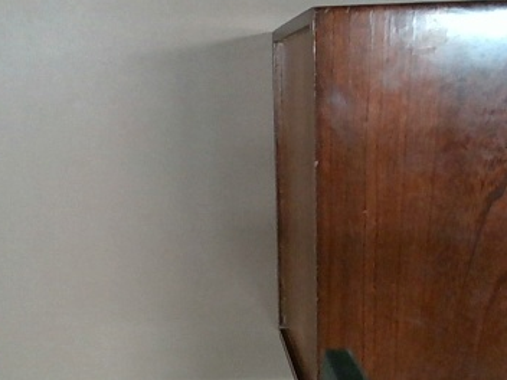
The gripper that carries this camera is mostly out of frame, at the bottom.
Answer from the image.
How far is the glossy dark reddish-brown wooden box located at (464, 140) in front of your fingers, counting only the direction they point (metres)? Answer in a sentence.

In the gripper's forward direction, the gap from the tips to the glossy dark reddish-brown wooden box located at (464, 140) measures 0.254 m.

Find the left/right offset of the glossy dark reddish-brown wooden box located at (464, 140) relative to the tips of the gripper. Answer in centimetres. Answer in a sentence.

In the left-right direction, the glossy dark reddish-brown wooden box located at (464, 140) is displaced from the claw by 21.2 cm to the right.

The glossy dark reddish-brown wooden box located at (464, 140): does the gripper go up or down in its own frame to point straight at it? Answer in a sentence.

In gripper coordinates, the vertical direction toward the glossy dark reddish-brown wooden box located at (464, 140) is up.

